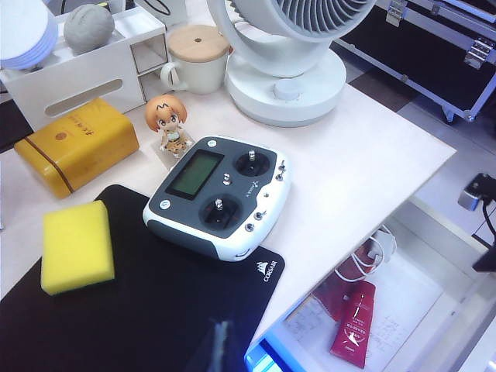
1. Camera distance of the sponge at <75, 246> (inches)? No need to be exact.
Approximately 16 in
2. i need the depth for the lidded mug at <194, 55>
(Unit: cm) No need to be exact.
Approximately 57 cm
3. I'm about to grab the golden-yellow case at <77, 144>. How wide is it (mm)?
Approximately 94 mm
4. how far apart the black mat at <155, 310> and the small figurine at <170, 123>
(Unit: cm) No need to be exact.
Approximately 24 cm
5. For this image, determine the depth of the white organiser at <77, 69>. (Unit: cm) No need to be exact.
Approximately 49 cm
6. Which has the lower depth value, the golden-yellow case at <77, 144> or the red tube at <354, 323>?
The golden-yellow case
